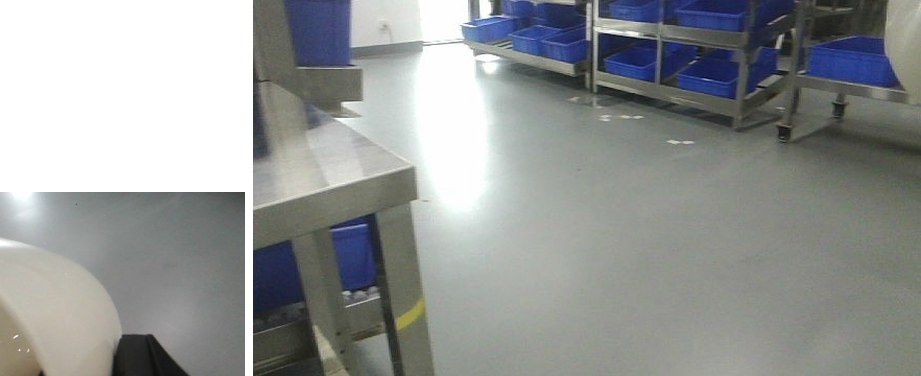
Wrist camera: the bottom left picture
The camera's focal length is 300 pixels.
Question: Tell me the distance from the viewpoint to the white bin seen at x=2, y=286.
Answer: 0.11 m

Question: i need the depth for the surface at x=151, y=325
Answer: 1.38 m

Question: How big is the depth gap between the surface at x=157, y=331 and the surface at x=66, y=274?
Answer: 1.21 m

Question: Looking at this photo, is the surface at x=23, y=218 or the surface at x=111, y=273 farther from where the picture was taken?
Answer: the surface at x=23, y=218

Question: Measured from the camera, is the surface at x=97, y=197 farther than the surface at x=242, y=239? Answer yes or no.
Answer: yes

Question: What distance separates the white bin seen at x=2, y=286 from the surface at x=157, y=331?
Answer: 1.27 m

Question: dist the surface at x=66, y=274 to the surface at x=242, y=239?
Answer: 1.98 m

